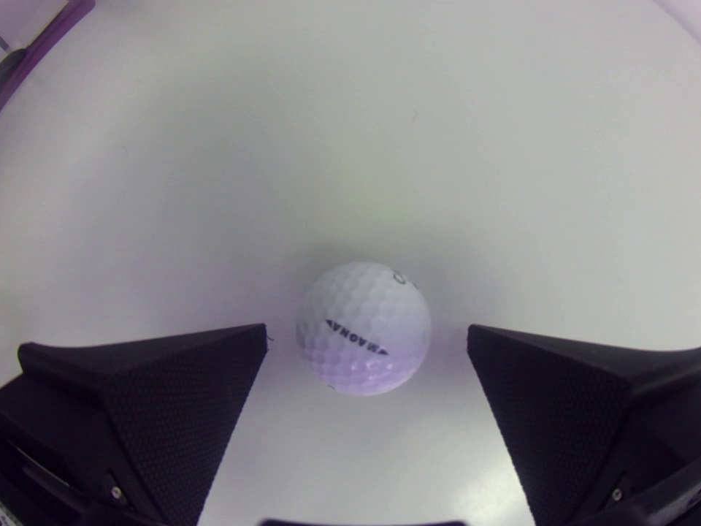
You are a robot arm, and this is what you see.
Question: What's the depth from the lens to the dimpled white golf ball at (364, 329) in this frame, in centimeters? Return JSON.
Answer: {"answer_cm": 9.6}

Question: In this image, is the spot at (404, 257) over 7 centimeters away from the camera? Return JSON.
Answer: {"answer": true}

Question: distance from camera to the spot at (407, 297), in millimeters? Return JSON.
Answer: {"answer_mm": 102}

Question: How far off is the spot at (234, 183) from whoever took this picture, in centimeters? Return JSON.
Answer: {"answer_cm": 15.1}

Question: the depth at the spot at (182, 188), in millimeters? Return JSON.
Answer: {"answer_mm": 154}

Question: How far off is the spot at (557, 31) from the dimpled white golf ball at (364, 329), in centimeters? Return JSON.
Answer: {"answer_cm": 23.3}

